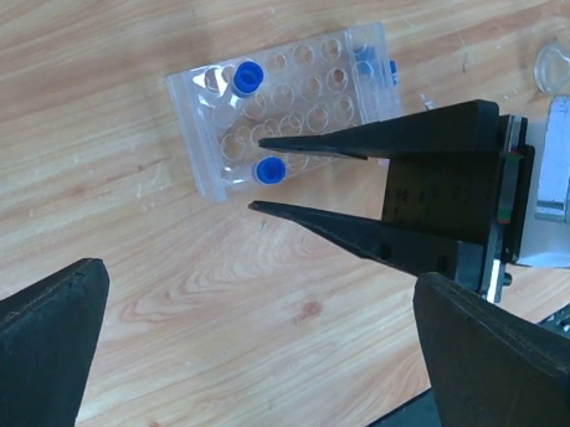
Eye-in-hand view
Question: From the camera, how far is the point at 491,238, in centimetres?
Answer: approx. 22 centimetres

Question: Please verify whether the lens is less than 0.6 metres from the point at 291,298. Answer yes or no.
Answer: yes

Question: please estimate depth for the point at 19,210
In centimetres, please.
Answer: approx. 29 centimetres

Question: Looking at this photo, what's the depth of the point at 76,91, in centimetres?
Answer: approx. 29 centimetres

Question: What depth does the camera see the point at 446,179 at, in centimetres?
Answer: approx. 25 centimetres

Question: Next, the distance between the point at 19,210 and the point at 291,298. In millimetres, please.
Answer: approx. 185 millimetres

